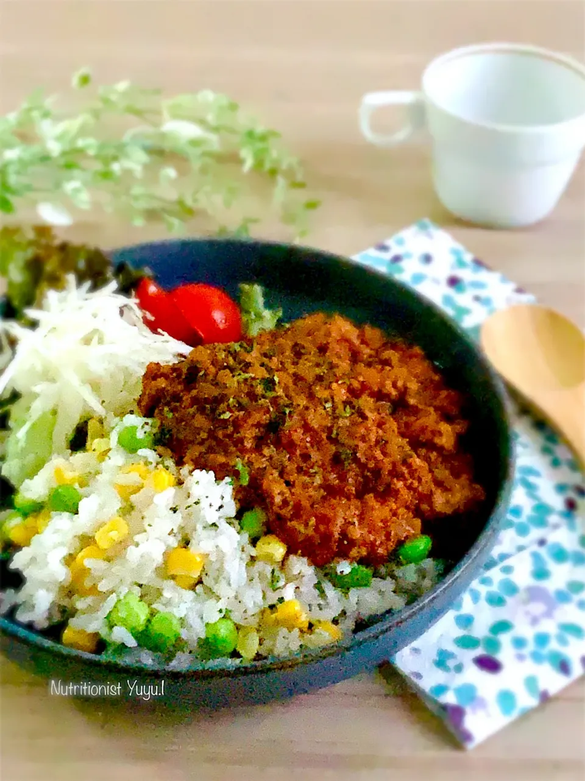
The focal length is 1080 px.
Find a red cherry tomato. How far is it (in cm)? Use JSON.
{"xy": [209, 312], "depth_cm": 34.6}
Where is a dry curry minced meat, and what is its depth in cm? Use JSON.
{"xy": [322, 435], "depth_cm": 29.9}
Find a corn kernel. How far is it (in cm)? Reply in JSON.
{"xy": [288, 616], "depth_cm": 28.1}
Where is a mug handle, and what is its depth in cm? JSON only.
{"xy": [392, 100], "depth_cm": 42.7}
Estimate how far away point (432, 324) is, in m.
0.344
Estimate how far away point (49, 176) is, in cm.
46.7
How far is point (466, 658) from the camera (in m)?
0.296
